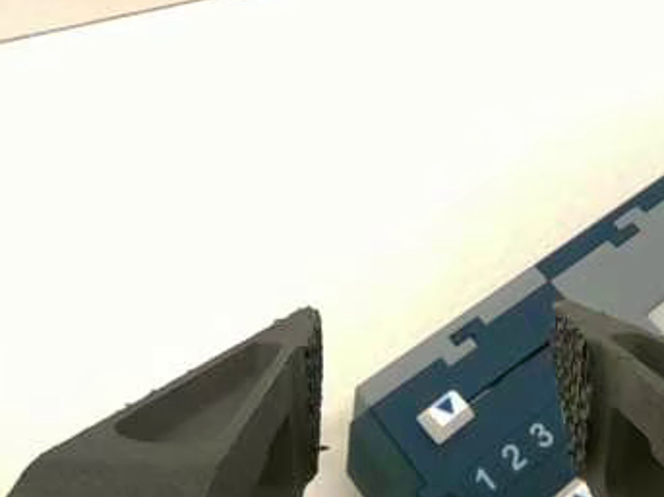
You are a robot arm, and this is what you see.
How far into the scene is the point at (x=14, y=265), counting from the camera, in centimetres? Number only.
47.2
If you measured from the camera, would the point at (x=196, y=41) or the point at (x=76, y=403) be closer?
point at (x=76, y=403)
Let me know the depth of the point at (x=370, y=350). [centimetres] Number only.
44.7
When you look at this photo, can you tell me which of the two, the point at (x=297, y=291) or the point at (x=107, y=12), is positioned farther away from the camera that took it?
point at (x=107, y=12)
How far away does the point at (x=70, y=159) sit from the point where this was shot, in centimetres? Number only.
50.7
